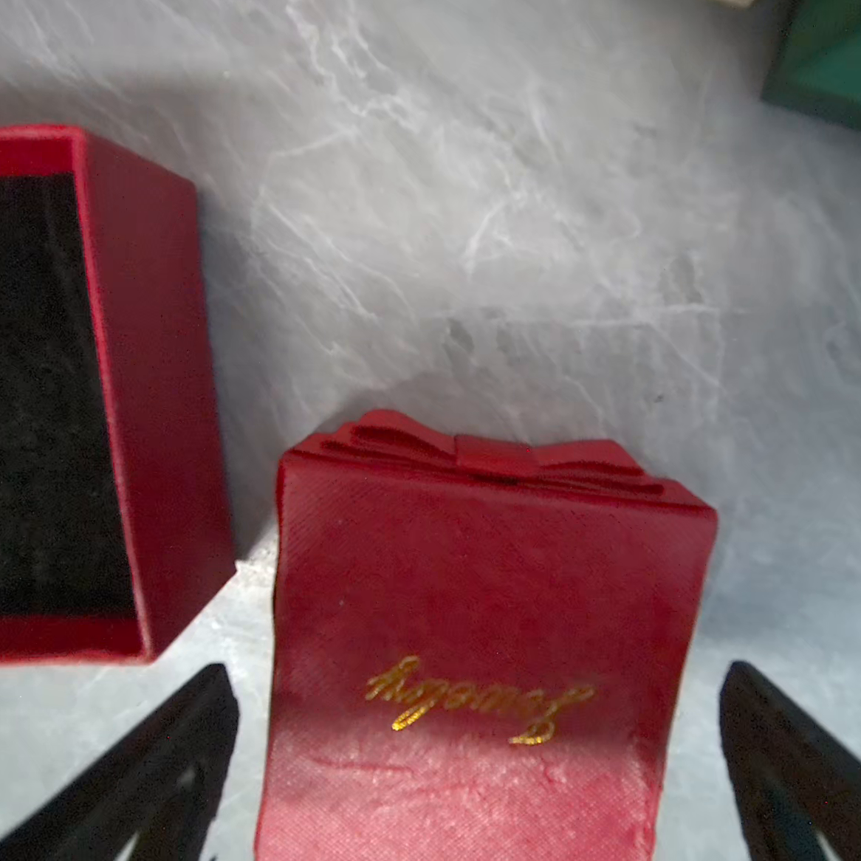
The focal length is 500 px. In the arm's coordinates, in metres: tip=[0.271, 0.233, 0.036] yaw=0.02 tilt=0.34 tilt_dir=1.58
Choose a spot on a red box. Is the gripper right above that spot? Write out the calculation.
Red box: pixel (488, 582)
Where the gripper would land: (479, 680)
Error right in the picture ≈ 0.001 m
Error up in the picture ≈ 0.020 m
Picture right, in the arm's axes = (cos(yaw), sin(yaw)) = (cos(0.02), sin(0.02)) = (1.000, 0.020)
Picture up, in the arm's axes = (-sin(yaw), cos(yaw)) = (-0.020, 1.000)
Move = error right × picture right + error up × picture up = 0.001 × (1.000, 0.020) + 0.020 × (-0.020, 1.000) = (0.001, 0.020) m
Goal = tip + move = (0.271, 0.233) + (0.001, 0.020) = (0.272, 0.253) m
Length of the move = √(0.001² + 0.020²) = 0.02002 m
Lined up (within 0.02 m)? 0.02002 ≥ 0.02, so no
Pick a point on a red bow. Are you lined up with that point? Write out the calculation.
Red bow: pixel (591, 465)
Where the gripper would land: (479, 680)
Error right in the picture ≈ 0.022 m
Error up in the picture ≈ 0.040 m
Picture right, in the arm's axes = (cos(yaw), sin(yaw)) = (cos(0.02), sin(0.02)) = (1.000, 0.020)
Picture up, in the arm's axes = (-sin(yaw), cos(yaw)) = (-0.020, 1.000)
Move = error right × picture right + error up × picture up = 0.022 × (1.000, 0.020) + 0.040 × (-0.020, 1.000) = (0.021, 0.040) m
Goal = tip + move = (0.271, 0.233) + (0.021, 0.040) = (0.292, 0.273) m
Length of the move = √(0.021² + 0.040²) = 0.045 m
Lined up (within 0.02 m)? 0.045 ≥ 0.02, so no
